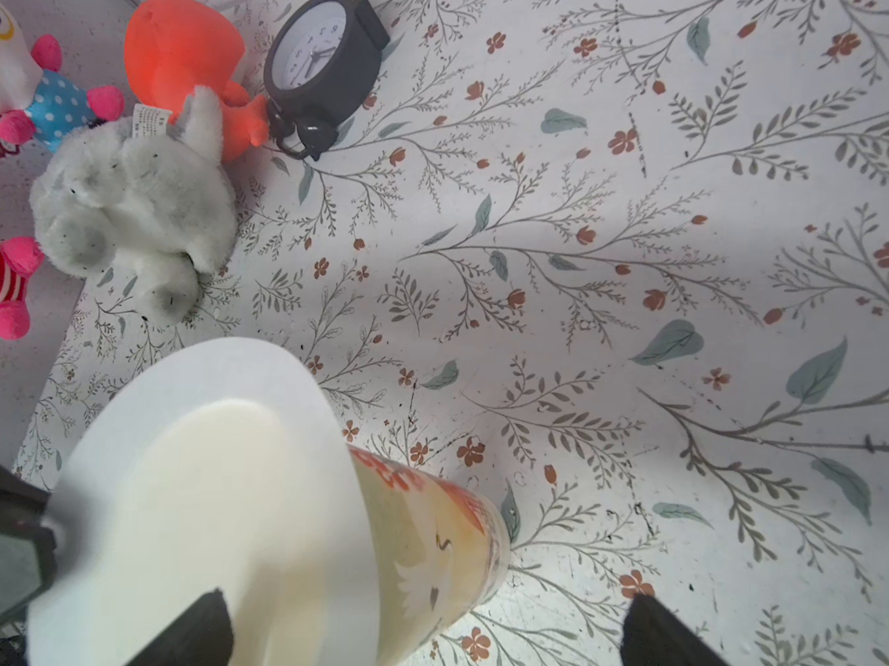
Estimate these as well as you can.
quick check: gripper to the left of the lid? nope
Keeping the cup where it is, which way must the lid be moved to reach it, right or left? right
